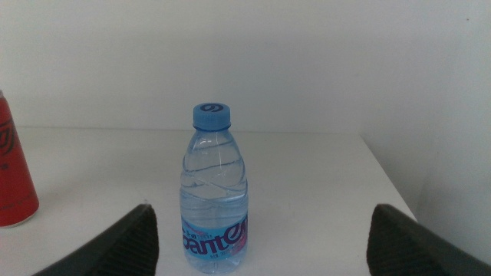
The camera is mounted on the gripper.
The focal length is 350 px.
- sideways alignment to the bottle near (x=213, y=180): Left by 4 cm.
- the slim red can distance from lens: 40 cm.
- L/R of the slim red can w.r.t. gripper: Left.
- the bottle near (x=213, y=180) camera depth: 31 cm.
